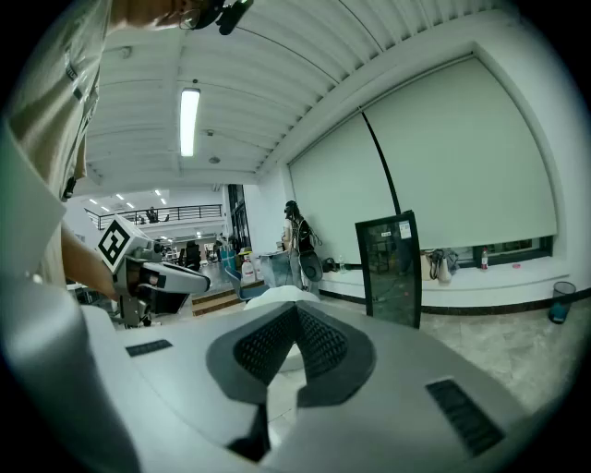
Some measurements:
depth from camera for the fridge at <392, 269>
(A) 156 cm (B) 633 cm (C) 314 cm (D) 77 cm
(D) 77 cm
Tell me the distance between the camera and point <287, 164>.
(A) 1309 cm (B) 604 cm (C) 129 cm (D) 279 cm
(D) 279 cm
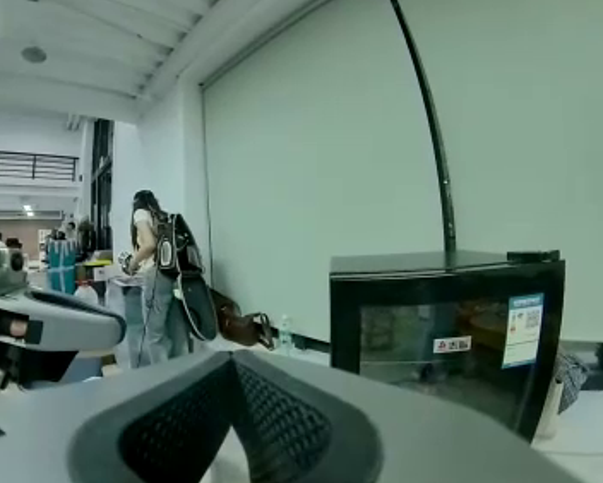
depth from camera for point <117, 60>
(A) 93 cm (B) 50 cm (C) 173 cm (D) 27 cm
(C) 173 cm
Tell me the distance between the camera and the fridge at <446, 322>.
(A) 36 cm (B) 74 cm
(A) 36 cm
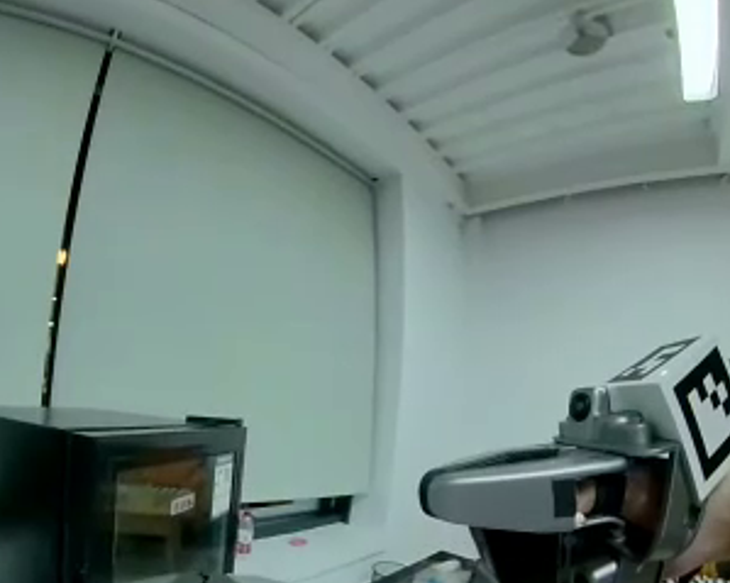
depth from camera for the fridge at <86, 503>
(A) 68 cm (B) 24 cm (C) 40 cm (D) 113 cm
(B) 24 cm
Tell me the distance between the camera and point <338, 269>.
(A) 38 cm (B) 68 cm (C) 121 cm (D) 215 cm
(D) 215 cm
